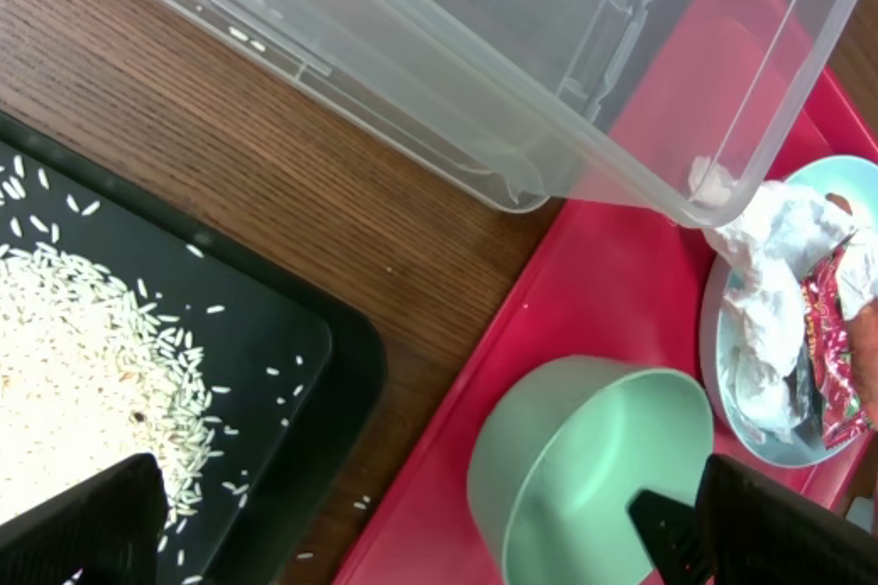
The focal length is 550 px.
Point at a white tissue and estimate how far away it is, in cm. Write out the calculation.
Pixel: (790, 227)
Opposite edges: (720, 379), (826, 201)
Span in the image = sqrt((826 - 720)^2 + (379 - 201)^2) = 207 px
Real span: about 10.8 cm
Distance from the camera = focal length * real span / span in the image = 550 * 10.8 / 207 = 28.7 cm
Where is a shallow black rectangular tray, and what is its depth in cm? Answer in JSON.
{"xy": [283, 322], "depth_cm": 21.7}
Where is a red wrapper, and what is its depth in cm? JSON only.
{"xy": [846, 421], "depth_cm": 32.4}
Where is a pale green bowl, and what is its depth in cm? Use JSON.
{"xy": [598, 428], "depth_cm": 27.3}
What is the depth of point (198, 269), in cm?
20.1
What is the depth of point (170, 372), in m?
0.202
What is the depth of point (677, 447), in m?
0.262
